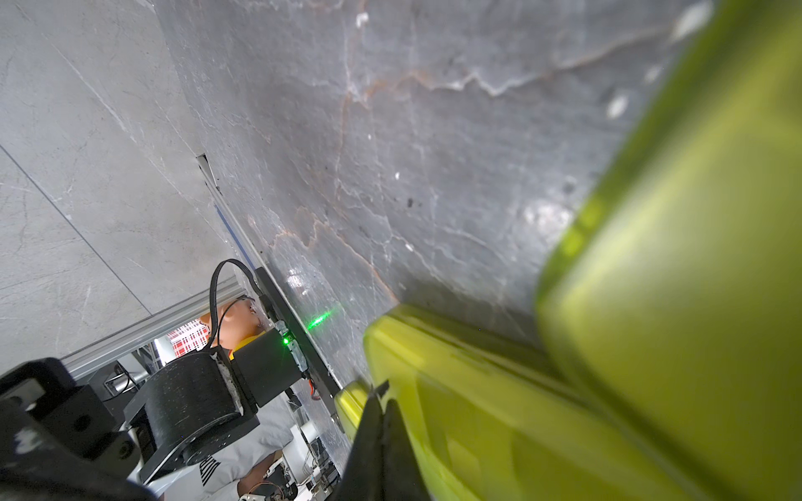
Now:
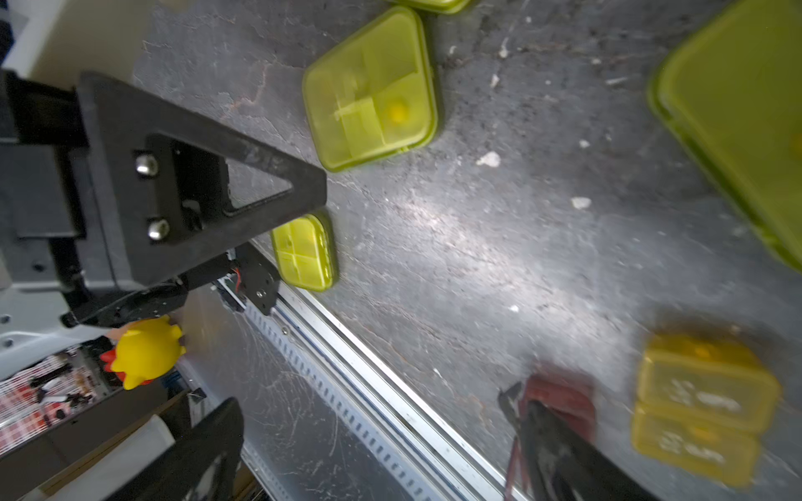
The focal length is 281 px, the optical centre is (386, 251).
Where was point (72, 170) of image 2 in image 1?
moved
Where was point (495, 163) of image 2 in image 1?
out of view
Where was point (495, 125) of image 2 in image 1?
out of view
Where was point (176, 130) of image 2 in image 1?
moved
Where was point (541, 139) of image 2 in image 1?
out of view
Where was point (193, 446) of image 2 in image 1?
on the gripper
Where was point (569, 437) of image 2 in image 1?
on the gripper
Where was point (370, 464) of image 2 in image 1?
out of view
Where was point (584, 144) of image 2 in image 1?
out of view
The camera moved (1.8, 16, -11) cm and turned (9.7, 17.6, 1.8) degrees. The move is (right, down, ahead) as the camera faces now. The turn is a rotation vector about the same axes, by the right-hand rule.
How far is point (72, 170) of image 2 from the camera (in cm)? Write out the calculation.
Same point in image 1: it moved, so can't triangulate
Depth ≈ 9.3 cm
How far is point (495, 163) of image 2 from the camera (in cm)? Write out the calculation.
Same point in image 1: out of view, so can't triangulate
Depth ≈ 16.8 cm
